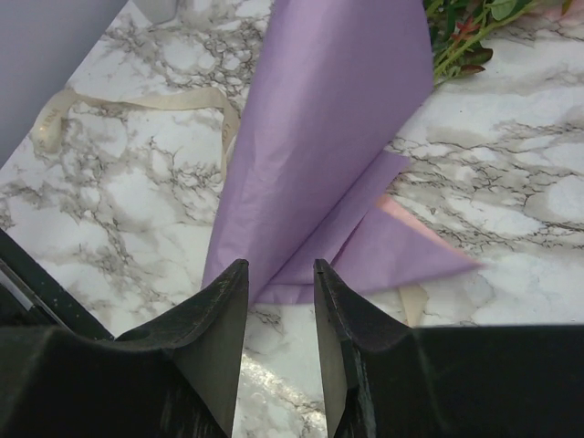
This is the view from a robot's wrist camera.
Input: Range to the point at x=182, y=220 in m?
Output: 0.416
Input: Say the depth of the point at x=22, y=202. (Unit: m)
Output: 0.520
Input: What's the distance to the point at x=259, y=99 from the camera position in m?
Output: 0.275
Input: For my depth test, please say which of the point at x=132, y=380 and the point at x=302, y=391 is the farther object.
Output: point at x=302, y=391
